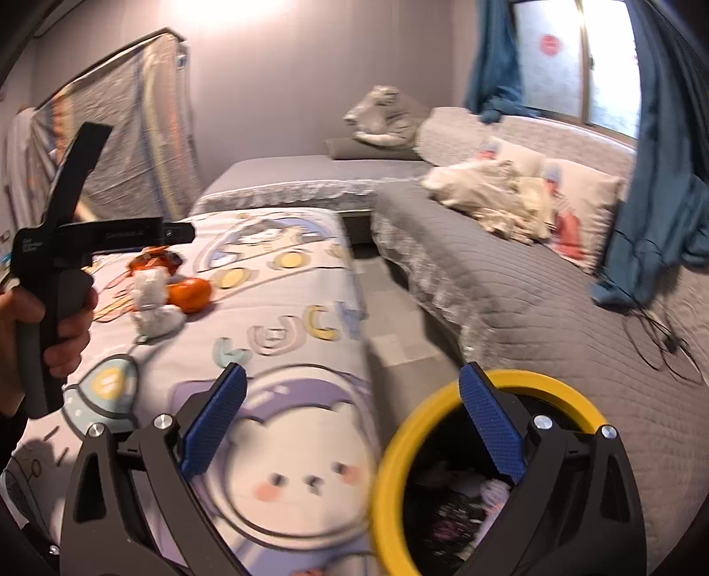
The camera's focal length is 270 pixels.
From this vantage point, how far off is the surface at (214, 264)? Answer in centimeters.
38.6
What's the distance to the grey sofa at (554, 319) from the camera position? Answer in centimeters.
47.5
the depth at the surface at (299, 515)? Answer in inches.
5.3
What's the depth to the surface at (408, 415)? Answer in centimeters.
76.7
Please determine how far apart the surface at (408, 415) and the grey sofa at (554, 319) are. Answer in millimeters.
515
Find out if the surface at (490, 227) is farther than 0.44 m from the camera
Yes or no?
Yes.
